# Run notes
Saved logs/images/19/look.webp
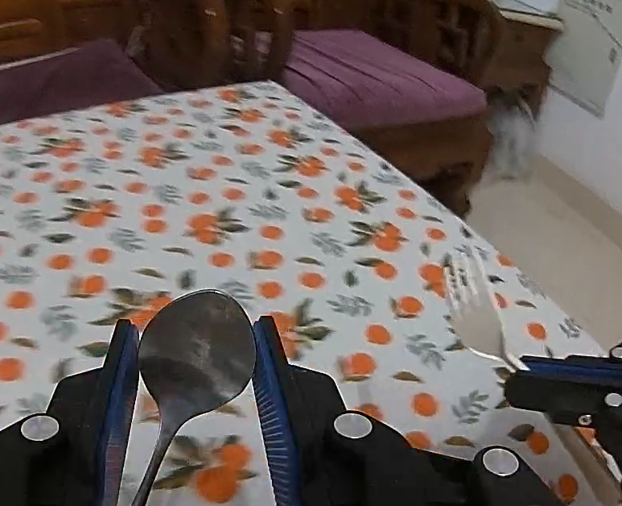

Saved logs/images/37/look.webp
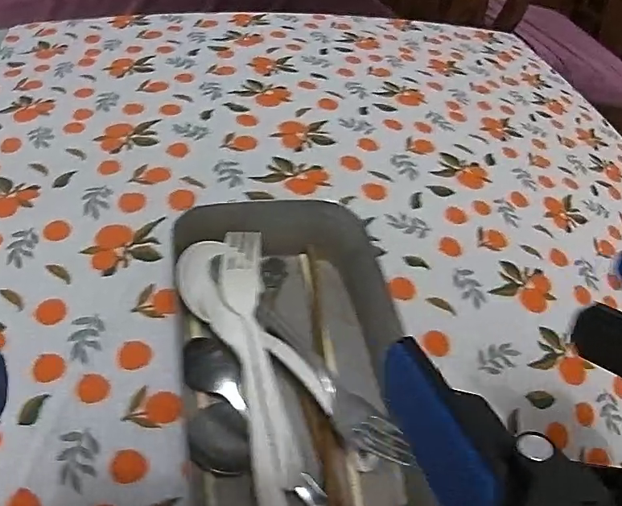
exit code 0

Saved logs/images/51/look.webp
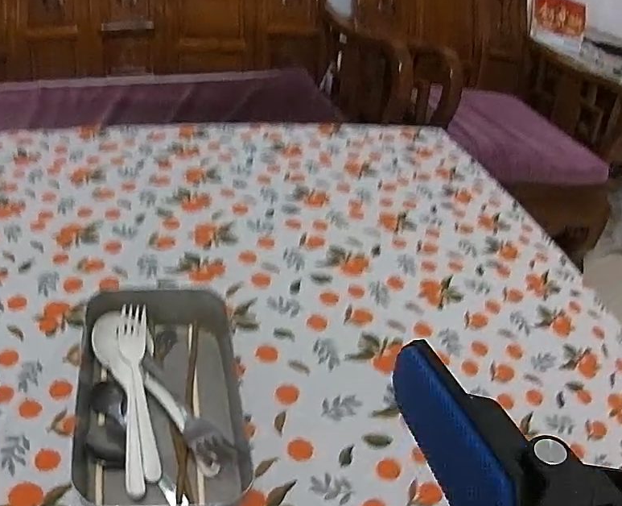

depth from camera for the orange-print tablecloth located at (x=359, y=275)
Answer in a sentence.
The depth of the orange-print tablecloth located at (x=359, y=275) is 57.3 centimeters.
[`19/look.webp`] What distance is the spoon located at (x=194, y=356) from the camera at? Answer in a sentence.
The camera's distance to the spoon located at (x=194, y=356) comes out to 12.2 centimeters.
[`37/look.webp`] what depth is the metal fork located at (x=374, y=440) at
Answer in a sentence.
The metal fork located at (x=374, y=440) appears at a camera distance of 26.4 centimeters.
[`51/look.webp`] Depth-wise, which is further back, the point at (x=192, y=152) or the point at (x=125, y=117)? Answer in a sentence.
Between the point at (x=192, y=152) and the point at (x=125, y=117), the one lying at greater depth is the point at (x=125, y=117).
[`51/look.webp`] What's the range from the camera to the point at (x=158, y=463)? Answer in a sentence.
The distance between the lens and the point at (x=158, y=463) is 33.4 centimeters.
